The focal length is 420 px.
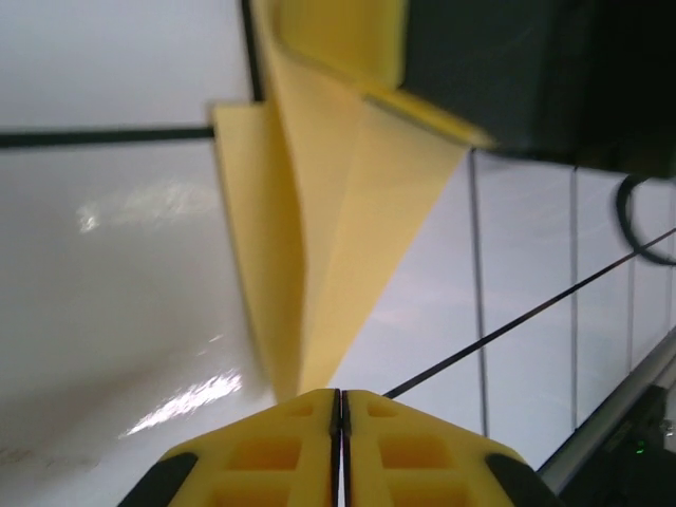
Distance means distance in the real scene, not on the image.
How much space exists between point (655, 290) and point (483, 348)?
10.36 inches

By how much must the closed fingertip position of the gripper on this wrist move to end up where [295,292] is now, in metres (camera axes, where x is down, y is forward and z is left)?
(-0.023, 0.035, 0.014)

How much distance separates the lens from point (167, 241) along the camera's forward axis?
0.343ft

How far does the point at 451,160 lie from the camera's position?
170 mm

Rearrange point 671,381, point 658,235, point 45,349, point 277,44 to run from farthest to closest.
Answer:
point 671,381
point 658,235
point 277,44
point 45,349

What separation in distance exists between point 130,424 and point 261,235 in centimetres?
5.9

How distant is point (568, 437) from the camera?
0.270 metres

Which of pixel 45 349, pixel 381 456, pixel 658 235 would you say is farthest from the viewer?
pixel 658 235

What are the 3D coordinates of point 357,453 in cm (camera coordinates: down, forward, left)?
(3.0, 6.4, -0.3)

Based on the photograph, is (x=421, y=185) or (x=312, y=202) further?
(x=421, y=185)

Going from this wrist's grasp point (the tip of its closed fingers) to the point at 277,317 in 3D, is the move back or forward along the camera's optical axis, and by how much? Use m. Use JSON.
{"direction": "forward", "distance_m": 0.032}

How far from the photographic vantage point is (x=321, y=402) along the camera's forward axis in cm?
8.2

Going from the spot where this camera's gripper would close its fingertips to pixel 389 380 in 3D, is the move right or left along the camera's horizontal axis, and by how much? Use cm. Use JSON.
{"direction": "right", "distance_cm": 1.9}

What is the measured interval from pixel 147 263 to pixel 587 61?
11.4cm

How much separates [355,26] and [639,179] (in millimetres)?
69

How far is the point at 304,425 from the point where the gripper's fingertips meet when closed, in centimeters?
2.2

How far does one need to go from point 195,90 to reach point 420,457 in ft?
0.322

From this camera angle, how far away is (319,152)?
12.9cm

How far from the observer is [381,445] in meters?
0.069

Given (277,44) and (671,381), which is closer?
(277,44)

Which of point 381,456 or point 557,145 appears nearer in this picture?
point 381,456

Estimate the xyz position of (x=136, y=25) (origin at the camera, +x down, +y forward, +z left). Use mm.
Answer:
(-54, 96, 46)

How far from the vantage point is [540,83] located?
92mm

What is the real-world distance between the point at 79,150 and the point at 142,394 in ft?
0.196

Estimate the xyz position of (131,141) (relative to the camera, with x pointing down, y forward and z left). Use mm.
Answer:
(-27, 98, 48)

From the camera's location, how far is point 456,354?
18.5 cm

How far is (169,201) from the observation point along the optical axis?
104 mm
